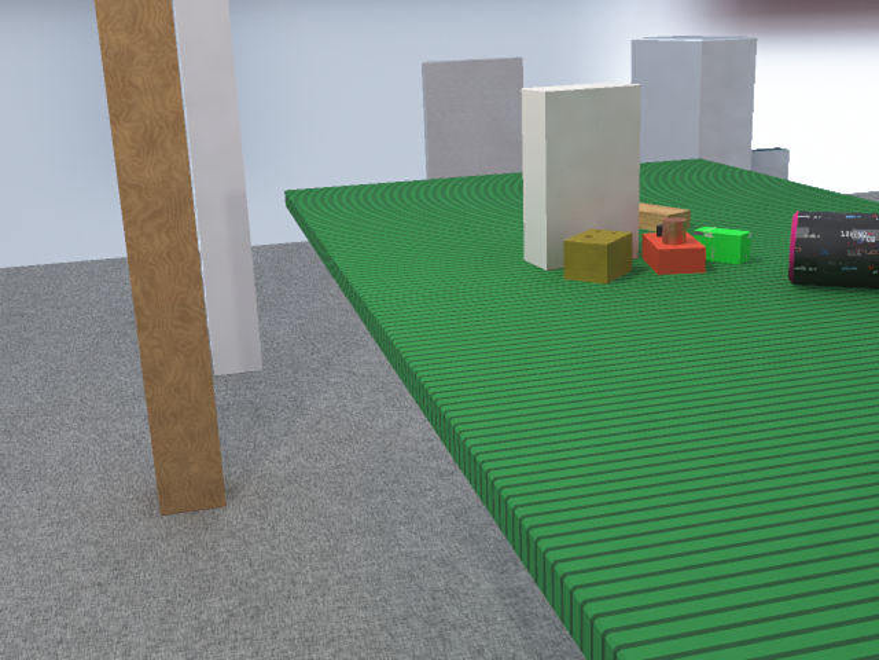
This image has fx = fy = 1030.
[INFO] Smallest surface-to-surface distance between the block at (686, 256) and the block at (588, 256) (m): 0.02 metres
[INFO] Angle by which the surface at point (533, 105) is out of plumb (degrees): 0 deg
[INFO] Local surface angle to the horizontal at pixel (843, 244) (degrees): 69 deg
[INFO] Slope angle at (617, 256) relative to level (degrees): 90 deg
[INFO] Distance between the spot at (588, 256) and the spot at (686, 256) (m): 0.11 metres
